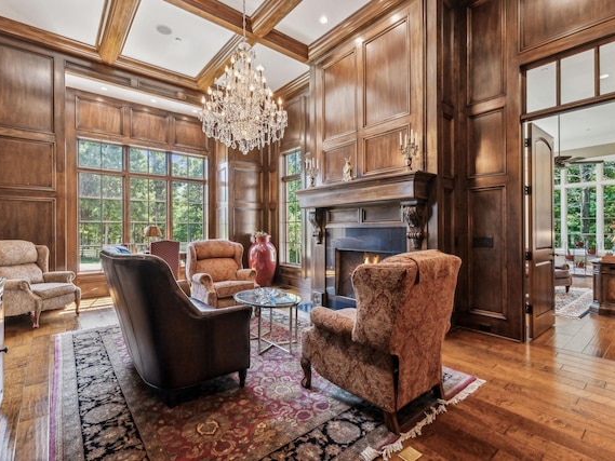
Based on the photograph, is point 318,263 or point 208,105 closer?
point 208,105

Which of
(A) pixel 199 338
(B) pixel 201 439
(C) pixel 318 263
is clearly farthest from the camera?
(C) pixel 318 263

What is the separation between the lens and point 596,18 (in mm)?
2910

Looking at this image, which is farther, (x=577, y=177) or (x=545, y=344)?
(x=577, y=177)

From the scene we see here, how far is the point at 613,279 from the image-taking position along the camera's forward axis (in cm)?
444

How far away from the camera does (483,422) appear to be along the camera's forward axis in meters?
2.03

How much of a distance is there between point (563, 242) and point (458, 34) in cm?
804

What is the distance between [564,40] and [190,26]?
14.8ft

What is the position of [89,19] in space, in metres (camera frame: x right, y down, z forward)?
(-3.04, -2.94, 4.35)

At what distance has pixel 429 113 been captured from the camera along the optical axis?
3531 mm

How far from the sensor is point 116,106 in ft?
20.0

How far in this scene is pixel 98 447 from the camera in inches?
70.4

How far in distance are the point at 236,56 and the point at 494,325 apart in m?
4.98

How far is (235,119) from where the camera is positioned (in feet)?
12.7

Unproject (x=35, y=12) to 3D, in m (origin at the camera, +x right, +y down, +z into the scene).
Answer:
(-3.69, -2.95, 4.22)

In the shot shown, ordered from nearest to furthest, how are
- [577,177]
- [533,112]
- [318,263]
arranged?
[533,112], [318,263], [577,177]

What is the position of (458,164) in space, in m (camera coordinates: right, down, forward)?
(1.83, -0.80, 3.80)

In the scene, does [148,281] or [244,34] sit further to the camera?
[244,34]

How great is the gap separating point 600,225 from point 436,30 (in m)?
8.23

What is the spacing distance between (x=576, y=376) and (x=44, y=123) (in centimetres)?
735

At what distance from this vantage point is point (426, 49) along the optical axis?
11.6ft

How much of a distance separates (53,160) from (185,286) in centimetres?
291

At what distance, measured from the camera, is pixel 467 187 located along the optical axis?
12.5 ft
